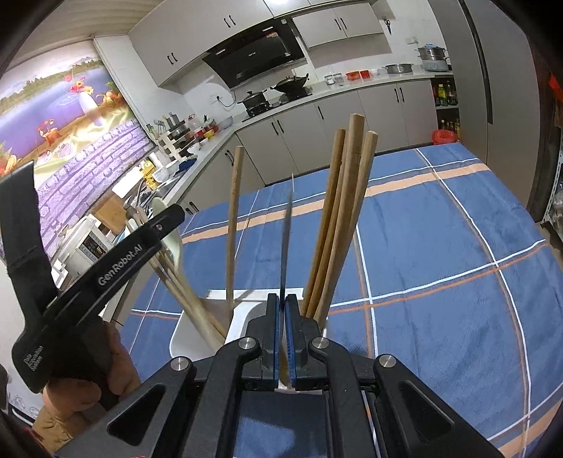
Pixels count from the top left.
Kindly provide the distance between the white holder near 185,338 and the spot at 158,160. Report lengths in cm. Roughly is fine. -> 191 centimeters
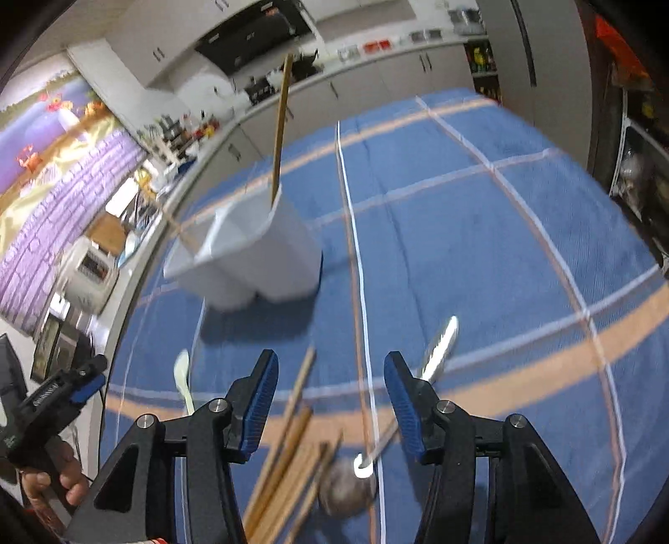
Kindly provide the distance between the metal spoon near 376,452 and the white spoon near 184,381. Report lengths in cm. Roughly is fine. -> 24 centimeters
